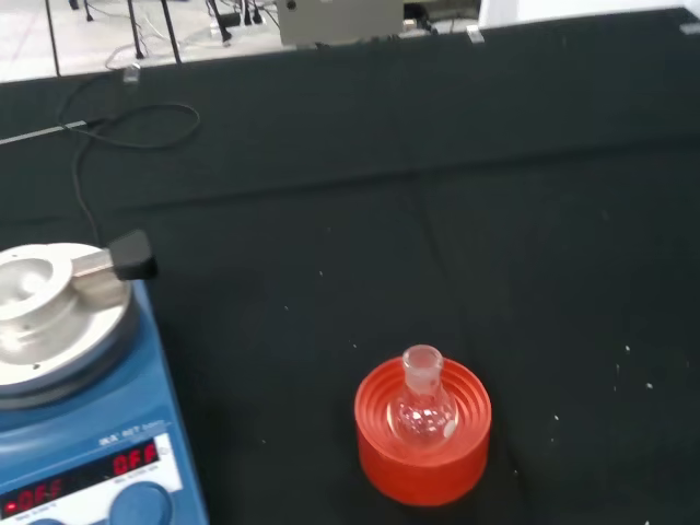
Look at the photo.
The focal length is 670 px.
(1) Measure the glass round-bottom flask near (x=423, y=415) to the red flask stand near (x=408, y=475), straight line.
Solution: Approximately 0.04 meters.
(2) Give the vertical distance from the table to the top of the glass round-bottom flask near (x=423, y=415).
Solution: It reaches 0.10 meters.
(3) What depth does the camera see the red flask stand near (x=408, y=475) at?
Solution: That's 0.44 meters.
